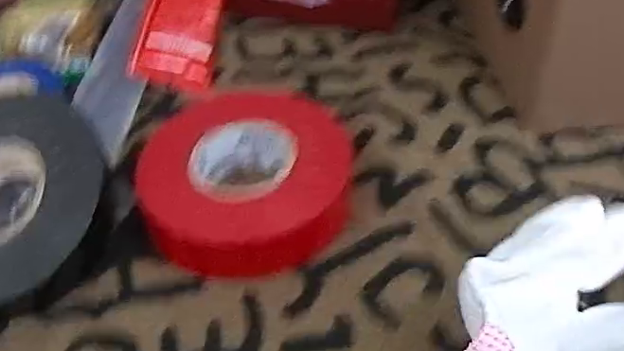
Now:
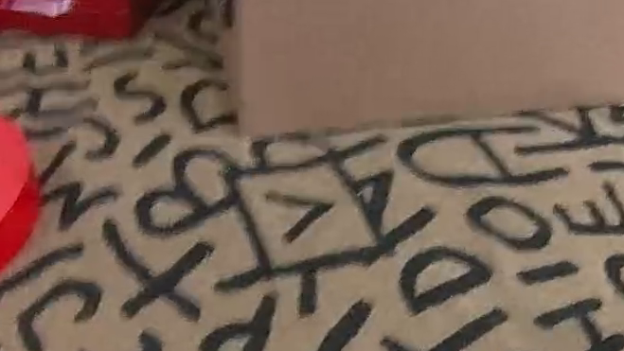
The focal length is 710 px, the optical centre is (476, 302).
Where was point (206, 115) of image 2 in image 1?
[489, 108]
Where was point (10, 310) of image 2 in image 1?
[349, 285]
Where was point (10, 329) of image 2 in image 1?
[354, 303]
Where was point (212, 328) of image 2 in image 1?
hidden
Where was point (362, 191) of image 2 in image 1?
out of view
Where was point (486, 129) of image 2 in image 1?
out of view
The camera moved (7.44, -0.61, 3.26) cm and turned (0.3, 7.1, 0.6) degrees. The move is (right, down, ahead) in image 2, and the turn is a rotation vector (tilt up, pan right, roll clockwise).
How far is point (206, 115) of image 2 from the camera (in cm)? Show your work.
Same point in image 1: (489, 108)
Lens distortion: too large to triangulate
Estimated depth ≈ 25.8 cm
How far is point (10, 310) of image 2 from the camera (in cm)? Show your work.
Same point in image 1: (349, 285)
Lens distortion: too large to triangulate
Estimated depth ≈ 18.1 cm
